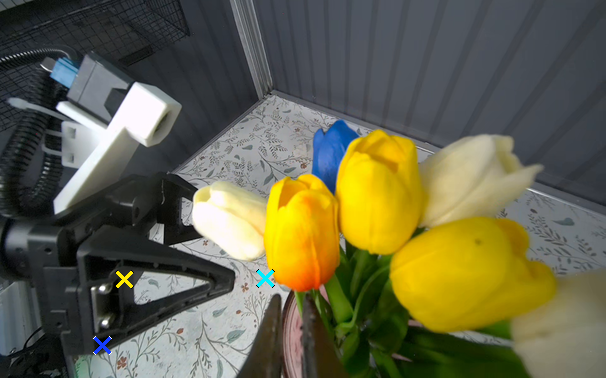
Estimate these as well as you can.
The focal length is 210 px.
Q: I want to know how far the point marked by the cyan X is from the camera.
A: 37.2cm.
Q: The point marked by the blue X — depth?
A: 11.5cm.
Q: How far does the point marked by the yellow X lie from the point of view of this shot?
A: 11.7cm.
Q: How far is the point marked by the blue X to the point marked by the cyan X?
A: 27.1cm.
